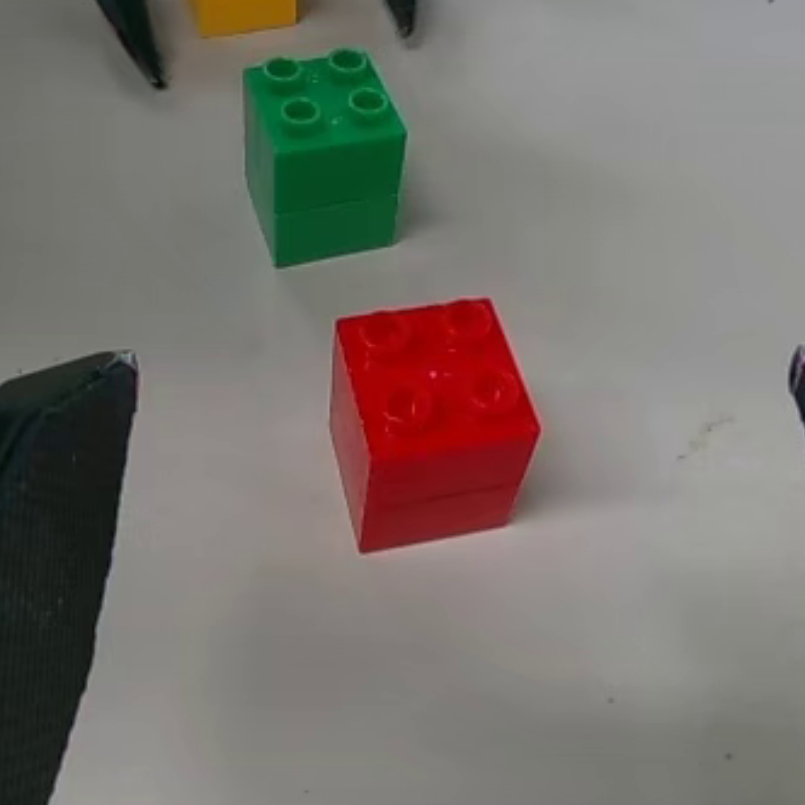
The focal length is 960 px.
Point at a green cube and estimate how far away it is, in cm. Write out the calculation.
Location: (326, 136)
Edges: (313, 61), (340, 253)
Size in the image = sqrt((340 - 313)^2 + (253 - 61)^2) = 194 px
Actual size: about 4.3 cm
Depth = focal length * actual size / size in the image = 960 * 4.3 / 194 = 21.3 cm
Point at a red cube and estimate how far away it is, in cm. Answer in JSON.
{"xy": [432, 423], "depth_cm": 15.4}
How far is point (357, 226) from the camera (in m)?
0.218
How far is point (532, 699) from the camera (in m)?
0.161
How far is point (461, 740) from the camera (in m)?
0.155
